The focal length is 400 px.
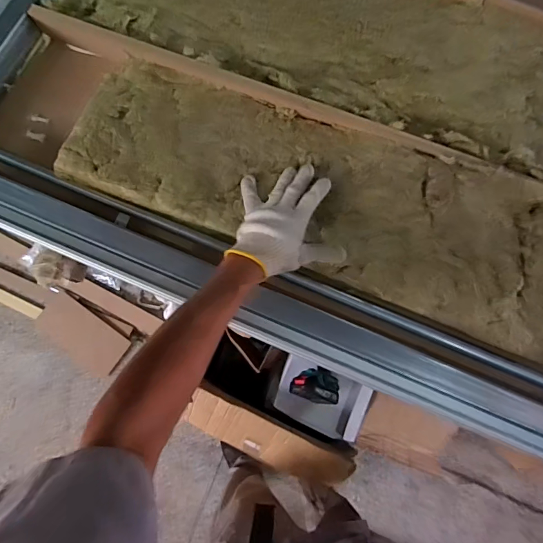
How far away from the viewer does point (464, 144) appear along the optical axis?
635 millimetres

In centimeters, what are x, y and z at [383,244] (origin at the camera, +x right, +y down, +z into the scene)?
(16.4, -4.2, 59.7)

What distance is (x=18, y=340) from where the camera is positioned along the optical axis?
56.76 inches

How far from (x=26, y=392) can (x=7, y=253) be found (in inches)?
21.05

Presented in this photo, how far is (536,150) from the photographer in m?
0.664

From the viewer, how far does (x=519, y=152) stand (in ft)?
2.097

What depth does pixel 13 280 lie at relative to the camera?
146.1cm

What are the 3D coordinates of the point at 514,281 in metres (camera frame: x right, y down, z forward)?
(0.344, 0.012, 0.591)

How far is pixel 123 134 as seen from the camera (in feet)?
1.936

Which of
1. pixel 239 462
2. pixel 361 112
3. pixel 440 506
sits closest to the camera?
pixel 361 112

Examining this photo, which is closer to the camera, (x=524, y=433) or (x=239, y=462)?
(x=524, y=433)

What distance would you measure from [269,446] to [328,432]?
156 millimetres

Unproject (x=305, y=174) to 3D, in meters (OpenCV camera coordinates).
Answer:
(0.051, -0.149, 0.598)

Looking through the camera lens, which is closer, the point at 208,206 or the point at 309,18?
the point at 208,206

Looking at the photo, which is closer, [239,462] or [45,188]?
[45,188]

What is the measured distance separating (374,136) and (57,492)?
0.595 meters

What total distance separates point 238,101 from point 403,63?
28.8 cm

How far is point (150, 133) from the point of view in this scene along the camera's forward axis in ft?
1.967

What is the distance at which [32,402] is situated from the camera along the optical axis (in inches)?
56.34

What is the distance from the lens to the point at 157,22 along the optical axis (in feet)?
2.118

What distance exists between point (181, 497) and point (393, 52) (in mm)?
1402

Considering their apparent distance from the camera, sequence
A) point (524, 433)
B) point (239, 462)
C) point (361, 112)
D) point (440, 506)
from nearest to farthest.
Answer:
1. point (524, 433)
2. point (361, 112)
3. point (239, 462)
4. point (440, 506)

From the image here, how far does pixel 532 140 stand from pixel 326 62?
0.358m
